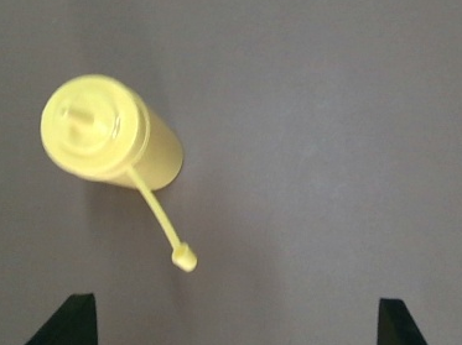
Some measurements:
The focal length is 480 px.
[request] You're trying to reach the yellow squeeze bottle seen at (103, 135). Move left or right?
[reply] left
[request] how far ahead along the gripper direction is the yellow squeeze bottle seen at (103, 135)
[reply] 129 mm
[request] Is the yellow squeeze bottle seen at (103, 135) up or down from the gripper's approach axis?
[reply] up
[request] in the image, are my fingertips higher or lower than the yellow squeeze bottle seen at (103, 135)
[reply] lower
